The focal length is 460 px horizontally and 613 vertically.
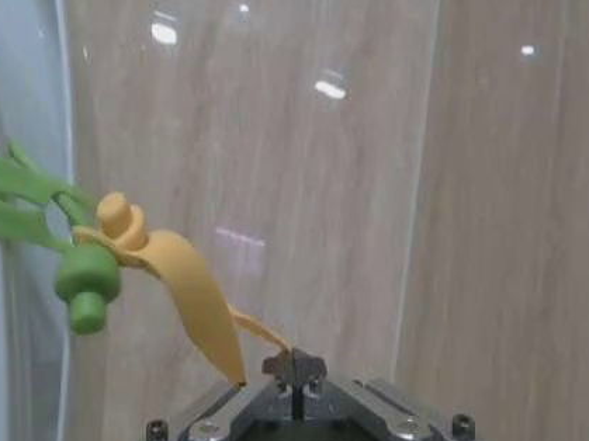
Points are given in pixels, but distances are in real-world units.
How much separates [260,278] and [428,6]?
1.282 feet

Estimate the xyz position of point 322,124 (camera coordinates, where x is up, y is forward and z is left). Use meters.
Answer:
(0.102, 0.648, -0.040)

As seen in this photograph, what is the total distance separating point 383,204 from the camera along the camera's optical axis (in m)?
0.65

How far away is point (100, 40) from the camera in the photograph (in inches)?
23.68

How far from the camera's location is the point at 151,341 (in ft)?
1.87

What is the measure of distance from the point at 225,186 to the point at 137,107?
14.3 cm

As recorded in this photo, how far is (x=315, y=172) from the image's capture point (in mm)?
641

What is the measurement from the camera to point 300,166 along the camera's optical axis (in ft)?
2.09

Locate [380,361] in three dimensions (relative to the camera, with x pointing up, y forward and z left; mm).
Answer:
(-146, 630, -118)

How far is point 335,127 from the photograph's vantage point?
2.136 feet

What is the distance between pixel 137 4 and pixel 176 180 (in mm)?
190

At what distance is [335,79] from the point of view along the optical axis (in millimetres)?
656

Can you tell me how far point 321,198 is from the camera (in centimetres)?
63.9

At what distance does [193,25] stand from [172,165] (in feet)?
0.49

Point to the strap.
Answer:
(175, 280)
